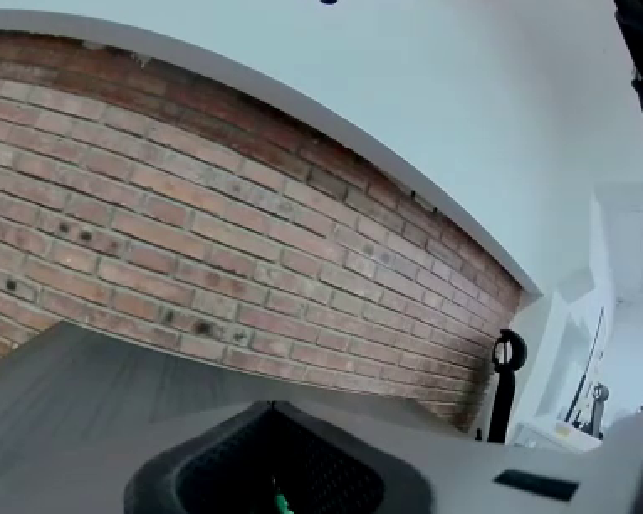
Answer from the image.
Quick check: how far is the point at <69, 330> from the point at <465, 133>? Report lengths in mm. Answer: I get 1257 millimetres.
How far into the scene is the point at <215, 451>, counting from the camera? Report lengths in mm. Answer: The depth is 59 millimetres.
The point at <410, 346> is how far from the camera? Report lengths in mm. Answer: I'd say 895 millimetres.
Tell me if the point at <496, 336> is beyond 600 millimetres from the camera. Answer yes or no. Answer: Yes.
How far from the camera would you say the point at <69, 330> is? Report lengths in mm. Answer: Somewhere near 369 millimetres.
